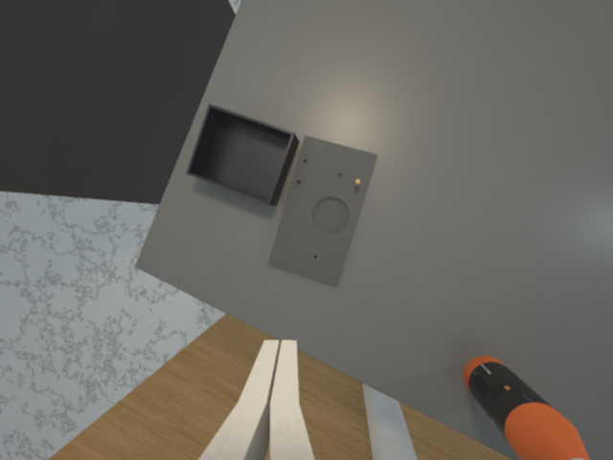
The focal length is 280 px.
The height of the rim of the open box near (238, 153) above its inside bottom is 3.6 centimeters.
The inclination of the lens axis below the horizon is 83°.
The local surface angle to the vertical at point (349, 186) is 90°.
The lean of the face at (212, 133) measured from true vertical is 1°.
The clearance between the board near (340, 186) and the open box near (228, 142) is 0.6 centimeters.
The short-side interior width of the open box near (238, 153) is 8.3 centimeters.
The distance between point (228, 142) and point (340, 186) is 16.0 centimeters.
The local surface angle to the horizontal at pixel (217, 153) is 0°.
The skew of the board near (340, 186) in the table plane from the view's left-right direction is 74°.
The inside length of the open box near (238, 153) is 10.5 centimeters.
